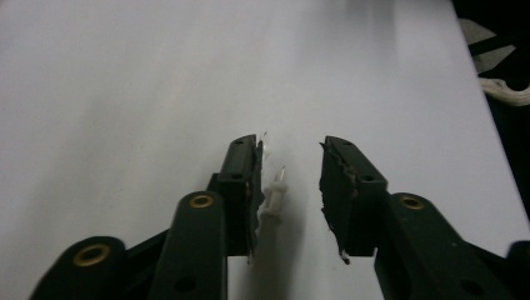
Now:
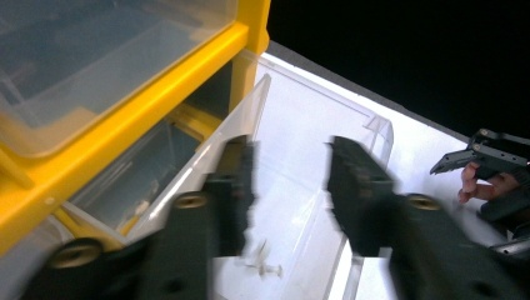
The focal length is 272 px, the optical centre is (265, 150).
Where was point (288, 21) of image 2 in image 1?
out of view
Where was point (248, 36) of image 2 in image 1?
out of view
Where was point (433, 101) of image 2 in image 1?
out of view
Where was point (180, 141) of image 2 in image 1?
out of view
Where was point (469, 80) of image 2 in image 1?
out of view
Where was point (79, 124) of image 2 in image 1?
out of view
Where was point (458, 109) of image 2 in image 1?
out of view
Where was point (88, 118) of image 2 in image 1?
out of view
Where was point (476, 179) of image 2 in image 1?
out of view
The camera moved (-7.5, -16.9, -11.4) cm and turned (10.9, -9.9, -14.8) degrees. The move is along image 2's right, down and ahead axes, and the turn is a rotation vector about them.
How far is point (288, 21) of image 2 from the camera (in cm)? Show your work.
In image 1: out of view, so can't triangulate
Estimated depth ≈ 130.9 cm
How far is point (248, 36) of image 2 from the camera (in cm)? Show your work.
In image 1: out of view, so can't triangulate
Estimated depth ≈ 15.0 cm
